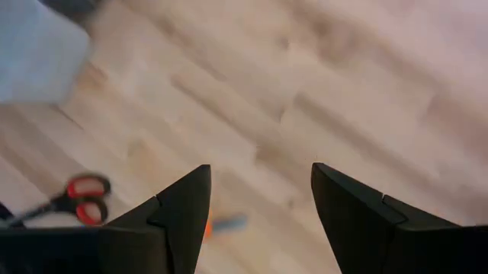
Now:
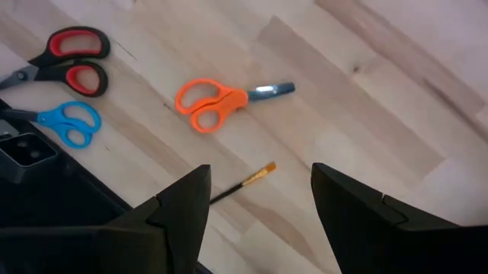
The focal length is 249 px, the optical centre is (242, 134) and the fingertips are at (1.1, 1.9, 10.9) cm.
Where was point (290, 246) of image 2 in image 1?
out of view
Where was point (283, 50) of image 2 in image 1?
[237, 191]
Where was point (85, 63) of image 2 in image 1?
[92, 200]
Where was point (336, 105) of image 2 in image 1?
[281, 232]
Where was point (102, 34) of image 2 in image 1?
[105, 180]
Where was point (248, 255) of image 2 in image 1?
out of view
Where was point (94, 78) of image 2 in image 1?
[97, 211]
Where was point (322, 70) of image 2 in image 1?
[267, 205]
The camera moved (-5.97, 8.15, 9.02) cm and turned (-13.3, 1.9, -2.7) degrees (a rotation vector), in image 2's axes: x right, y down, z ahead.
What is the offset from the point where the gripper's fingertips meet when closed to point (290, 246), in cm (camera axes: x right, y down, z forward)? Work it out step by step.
In image 1: out of view, so can't triangulate
Depth by eye ≈ 29.4 cm
Right of the camera ≈ 5.7 cm
Down from the camera ≈ 13.4 cm
From the fingertips = (right, down, depth) - fingertips = (5.7, 13.4, 29.4) - (1.1, 1.9, 10.9) = (4.6, 11.5, 18.5) cm
Between the fingers? no
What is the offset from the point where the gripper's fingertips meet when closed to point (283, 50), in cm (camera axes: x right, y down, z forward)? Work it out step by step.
In image 1: (237, 191)
Lens distortion: small
Corrected for the turn = (237, 191) rotated by (13.3, -1.9, 2.7) degrees = (228, 132)
Shift in y = 132 - 50 = 82 px
Pixels from centre = 132 - 134 = -2 px
Depth = (focal length · move down - pixels from centre · move ahead) / shift = (249 · 8.15 - (-2) · 9.02) / 82 = (2029.35 - (-18.04)) / 82 = 2047.39 / 82 = 25.0 cm
Right of the camera = (x - centre x) · depth / focal length = (283 - 242) · 25.0 / 249 = 4.1 cm
Down from the camera = (y - centre y) · depth / focal length = (50 - 134) · 25.0 / 249 = -8.4 cm
From the fingertips = (right, down, depth) - fingertips = (4.1, -8.4, 25.0) - (1.1, 1.9, 10.9) = (3.0, -10.3, 14.1) cm
Between the fingers? no
